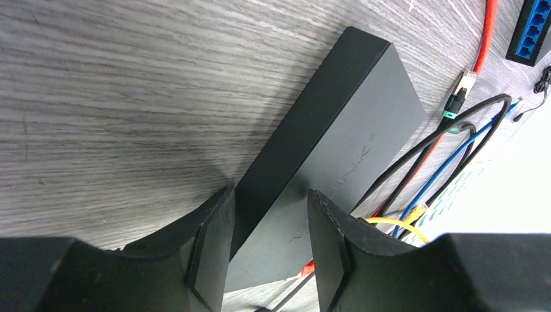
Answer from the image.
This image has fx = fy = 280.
How far is point (473, 103) to point (238, 262)?
(A) 34.6 cm
(B) 69.3 cm
(C) 277.2 cm
(D) 138.6 cm
(A)

How far is point (4, 173) to point (229, 272)?
(A) 10.7 cm
(B) 5.5 cm
(A)

How far is point (269, 170) to point (196, 281)?
(A) 7.6 cm
(B) 3.4 cm
(C) 5.1 cm
(A)

How much further from the lens than point (4, 173) is point (238, 262)?
(A) 2.5 cm
(B) 5.0 cm
(C) 3.5 cm
(D) 7.0 cm
(D)

Can you tell me whether point (269, 170) or point (473, 103) is closer to the camera?
(A) point (473, 103)
(B) point (269, 170)
(B)

I want to know how far point (229, 272) is from the camera.
(A) 52.7 cm
(B) 28.5 cm
(C) 15.4 cm
(C)

Find the depth of point (32, 219).
(A) 9.7 cm
(B) 17.7 cm
(A)

